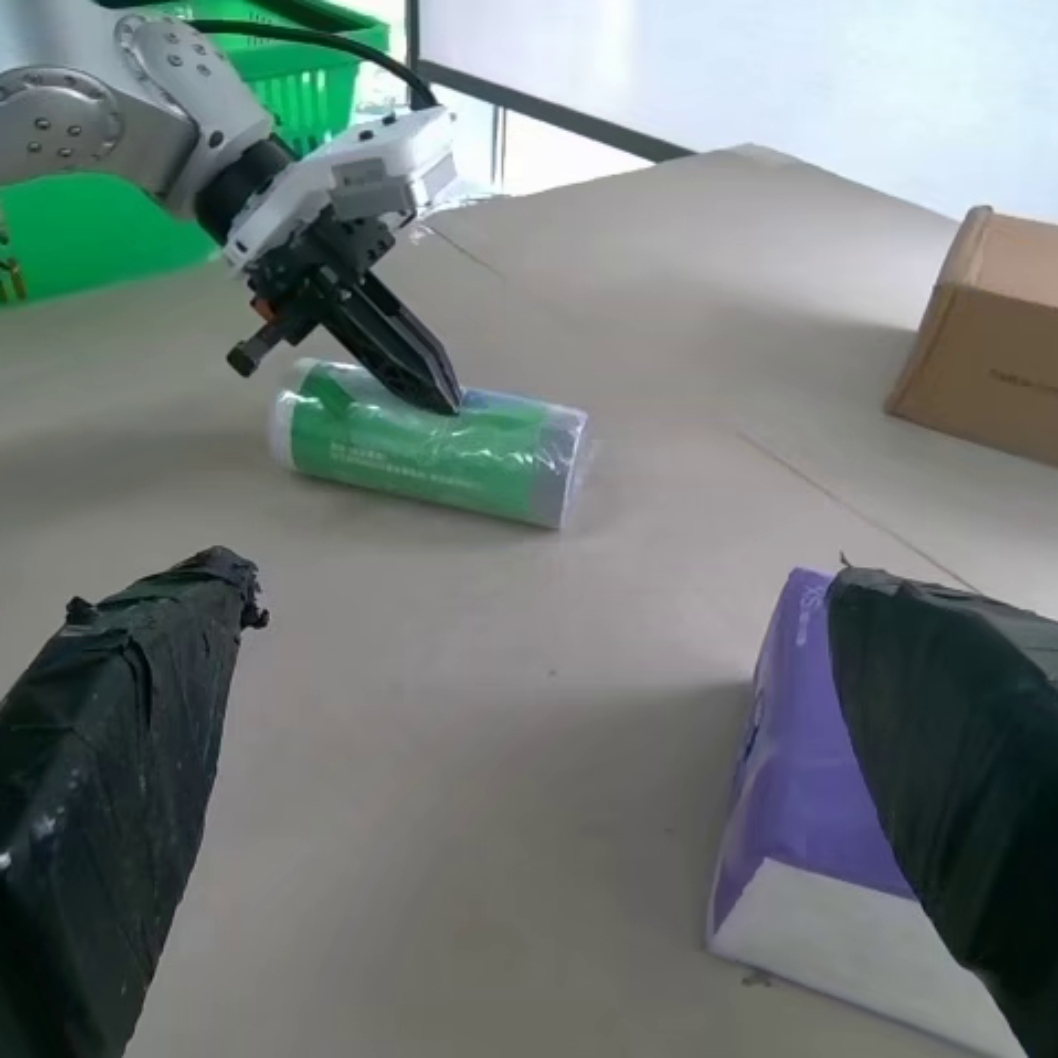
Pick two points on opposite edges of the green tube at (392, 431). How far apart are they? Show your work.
True size ≈ 13.8 cm
Opposite edges: (275, 406), (579, 472)
Apparent size = sqrt((579 - 275)^2 + (472 - 406)^2) = 311 px
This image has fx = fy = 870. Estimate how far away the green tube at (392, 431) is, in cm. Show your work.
Distance from the camera = focal length * true size / apparent size = 870 * 13.8 / 311 = 38.6 cm
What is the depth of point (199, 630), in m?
0.085
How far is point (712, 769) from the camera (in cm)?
28.8
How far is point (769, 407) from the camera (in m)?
0.465
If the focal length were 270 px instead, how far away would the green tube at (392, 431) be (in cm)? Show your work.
Distance from the camera = focal length * true size / apparent size = 270 * 13.8 / 311 = 12.0 cm
